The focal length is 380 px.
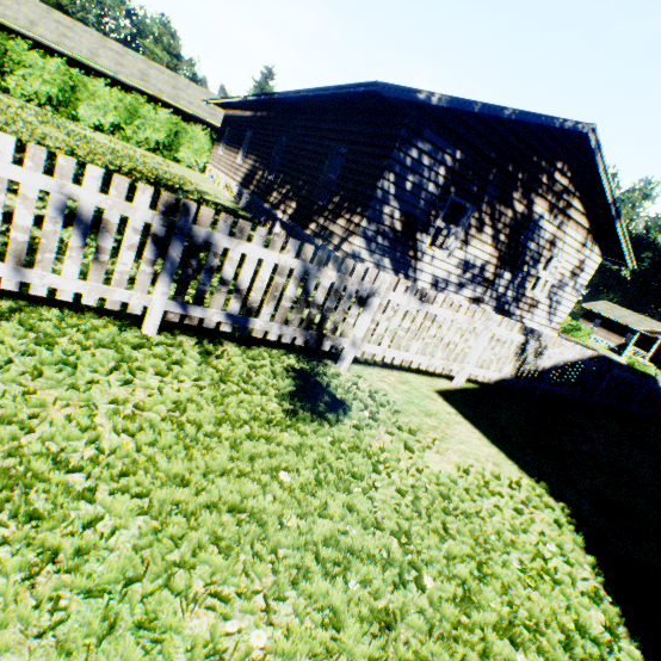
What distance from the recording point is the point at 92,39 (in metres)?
25.7

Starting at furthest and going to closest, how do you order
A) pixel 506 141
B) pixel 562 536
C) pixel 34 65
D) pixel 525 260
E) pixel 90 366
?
pixel 34 65 > pixel 525 260 > pixel 506 141 > pixel 562 536 > pixel 90 366

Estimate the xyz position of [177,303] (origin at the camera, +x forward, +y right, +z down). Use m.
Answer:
(3.97, -1.56, -0.28)

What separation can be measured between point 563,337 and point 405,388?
152 ft

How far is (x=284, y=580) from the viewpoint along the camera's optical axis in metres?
2.12

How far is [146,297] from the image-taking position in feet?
12.5

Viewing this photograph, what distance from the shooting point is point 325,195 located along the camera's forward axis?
18.6 meters

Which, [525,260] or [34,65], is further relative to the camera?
[34,65]

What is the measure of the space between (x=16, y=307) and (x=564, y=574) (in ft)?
17.2

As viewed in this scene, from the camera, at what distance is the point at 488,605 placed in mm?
2583

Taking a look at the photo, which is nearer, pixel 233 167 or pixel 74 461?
pixel 74 461

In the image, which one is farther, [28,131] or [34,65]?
[34,65]

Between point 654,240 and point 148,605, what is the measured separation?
285ft

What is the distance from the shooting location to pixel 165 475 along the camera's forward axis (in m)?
2.45

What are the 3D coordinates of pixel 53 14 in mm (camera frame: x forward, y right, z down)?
(25143, -18149, -20737)

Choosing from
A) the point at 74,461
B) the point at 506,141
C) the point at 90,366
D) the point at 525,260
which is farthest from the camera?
the point at 525,260

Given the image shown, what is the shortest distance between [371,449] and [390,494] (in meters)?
0.56

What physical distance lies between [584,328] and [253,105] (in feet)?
156

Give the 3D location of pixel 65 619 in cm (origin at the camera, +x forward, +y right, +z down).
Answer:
(165, -108, 118)

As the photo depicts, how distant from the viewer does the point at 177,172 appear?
66.1 ft

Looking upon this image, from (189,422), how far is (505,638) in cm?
259

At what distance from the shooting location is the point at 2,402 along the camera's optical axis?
2.57 metres

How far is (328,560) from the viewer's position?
2403 millimetres
